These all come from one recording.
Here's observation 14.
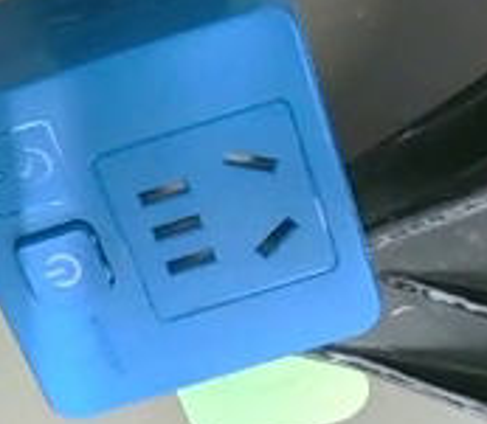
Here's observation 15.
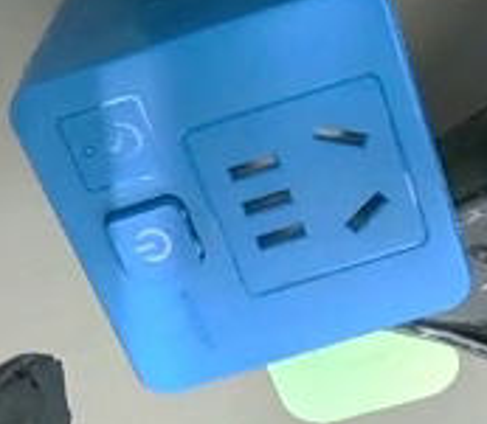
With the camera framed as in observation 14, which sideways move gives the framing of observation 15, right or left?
Left.

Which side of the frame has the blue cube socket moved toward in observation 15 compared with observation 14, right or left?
Right.

